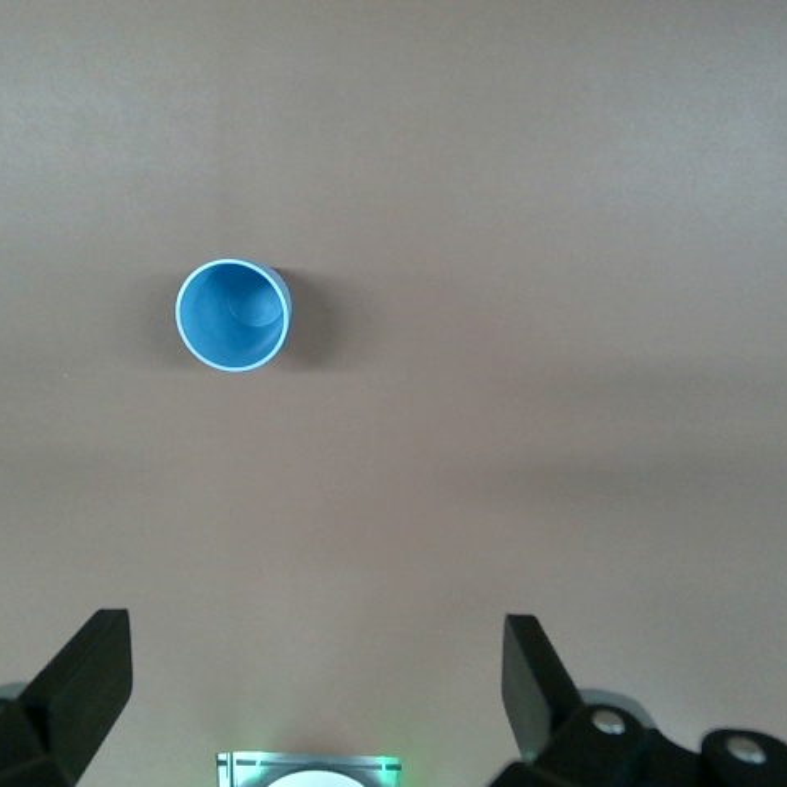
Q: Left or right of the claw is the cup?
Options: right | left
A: left
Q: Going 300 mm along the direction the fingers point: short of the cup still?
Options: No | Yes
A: Yes
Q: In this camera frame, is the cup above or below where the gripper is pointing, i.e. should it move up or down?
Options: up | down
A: up
